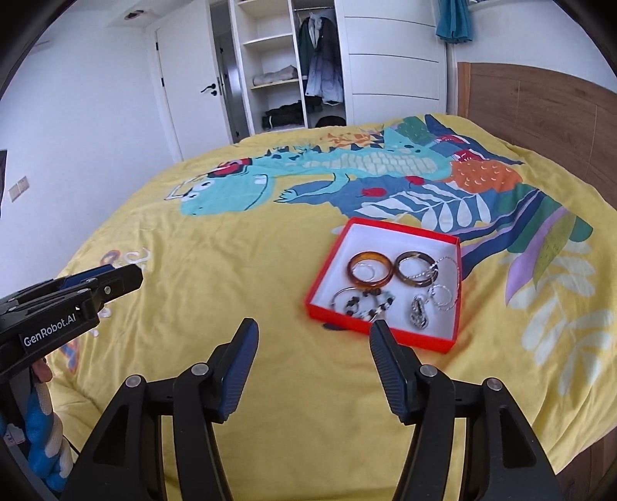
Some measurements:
**What is the distance between the camera and point (230, 335)? No need to be exact.**
316 mm.

**Please tell me the depth of point (464, 287) as seen from the camera. No need to be exact.**
316 mm.

**Roughly how far is point (368, 81) from point (447, 364) in the actual scene? No need to be exact.**
1626 mm.

**Let me know the depth of point (316, 291). No need to be exact.**
337 mm.

**How far into the scene is point (368, 81), counting from the camera? No need to be exact.**
1189 mm.

**Point (447, 364) or point (452, 408): which one is farther away from the camera?**
Point (447, 364).

**What's the camera's distance to point (469, 152)? No need to be exact.**
618 mm.

